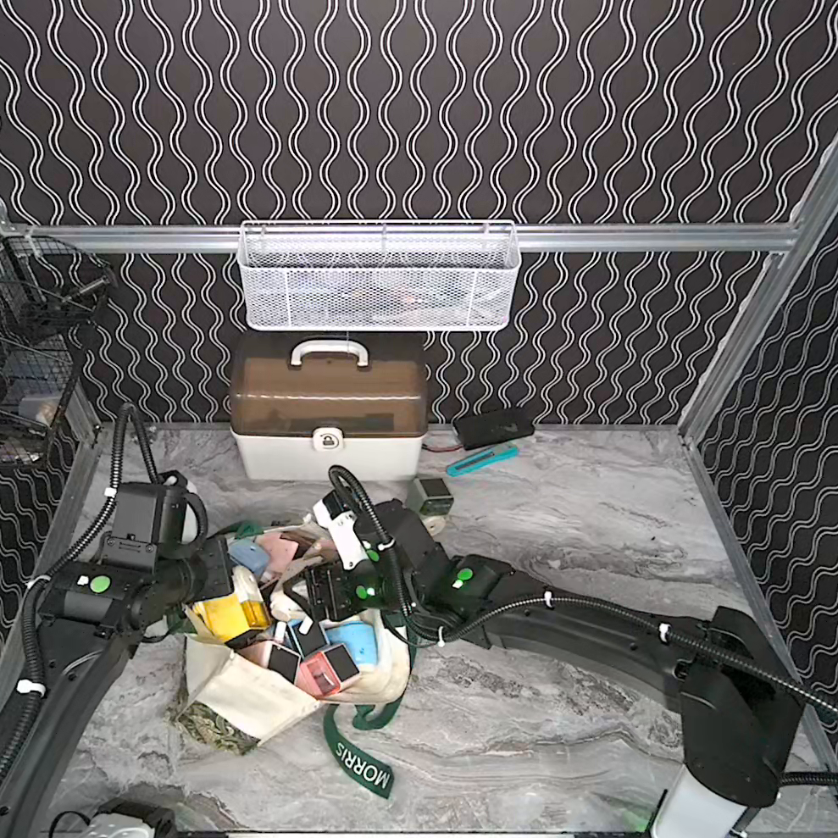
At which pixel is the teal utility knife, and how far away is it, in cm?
(491, 457), 116.6 cm
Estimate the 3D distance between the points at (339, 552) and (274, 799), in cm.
34.8
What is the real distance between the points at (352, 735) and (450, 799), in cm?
15.0
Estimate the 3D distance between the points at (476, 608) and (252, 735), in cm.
38.8
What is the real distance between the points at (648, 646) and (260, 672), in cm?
40.5
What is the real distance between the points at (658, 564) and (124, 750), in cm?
86.1
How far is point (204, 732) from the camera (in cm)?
82.4
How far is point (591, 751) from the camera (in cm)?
85.1
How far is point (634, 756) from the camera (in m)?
0.847
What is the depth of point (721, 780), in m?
0.478
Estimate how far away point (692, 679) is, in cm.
45.8
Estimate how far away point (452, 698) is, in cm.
89.7
